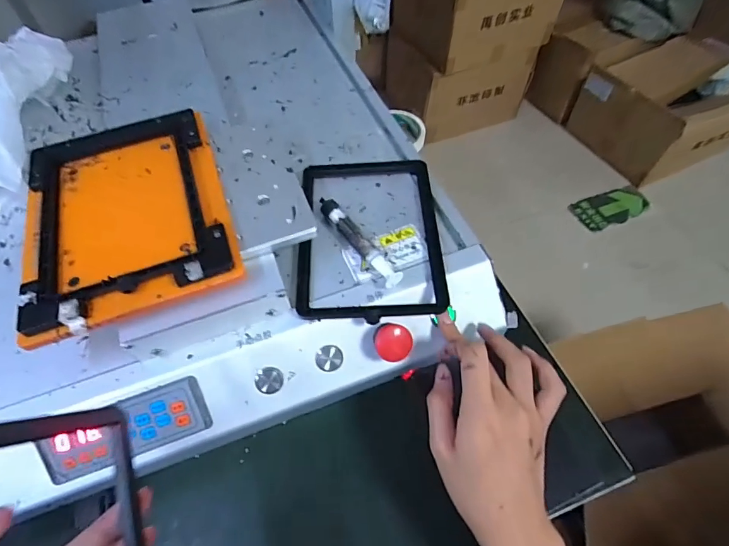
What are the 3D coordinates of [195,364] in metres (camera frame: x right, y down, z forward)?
(-0.127, 0.069, 0.308)

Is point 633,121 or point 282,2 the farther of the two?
point 633,121

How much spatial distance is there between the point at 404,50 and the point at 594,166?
83.3 cm

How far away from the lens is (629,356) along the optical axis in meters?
0.679

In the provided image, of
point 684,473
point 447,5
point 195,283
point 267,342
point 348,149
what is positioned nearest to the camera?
point 195,283

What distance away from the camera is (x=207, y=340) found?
318mm

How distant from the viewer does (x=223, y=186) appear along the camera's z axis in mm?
346

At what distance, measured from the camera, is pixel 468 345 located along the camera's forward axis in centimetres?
29.3

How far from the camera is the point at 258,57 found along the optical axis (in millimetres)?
524

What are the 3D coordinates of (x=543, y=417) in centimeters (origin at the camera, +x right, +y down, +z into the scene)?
(12.4, 10.1, 29.9)

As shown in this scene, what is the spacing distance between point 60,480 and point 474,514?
11.55 inches

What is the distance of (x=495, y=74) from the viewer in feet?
5.058

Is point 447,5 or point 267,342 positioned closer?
point 267,342

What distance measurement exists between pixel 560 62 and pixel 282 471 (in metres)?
1.731

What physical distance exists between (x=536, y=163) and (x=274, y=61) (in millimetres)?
1358

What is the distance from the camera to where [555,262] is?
1.460 meters

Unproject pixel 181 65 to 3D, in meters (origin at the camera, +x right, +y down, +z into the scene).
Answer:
(-0.209, -0.237, 0.467)

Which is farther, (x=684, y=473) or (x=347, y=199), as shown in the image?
(x=684, y=473)

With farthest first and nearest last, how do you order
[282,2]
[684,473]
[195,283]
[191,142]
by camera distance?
[684,473]
[282,2]
[191,142]
[195,283]

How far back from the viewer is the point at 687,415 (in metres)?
0.721

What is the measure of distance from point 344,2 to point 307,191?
0.978ft

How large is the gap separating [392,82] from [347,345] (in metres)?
1.724

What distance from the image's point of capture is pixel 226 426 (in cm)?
31.9
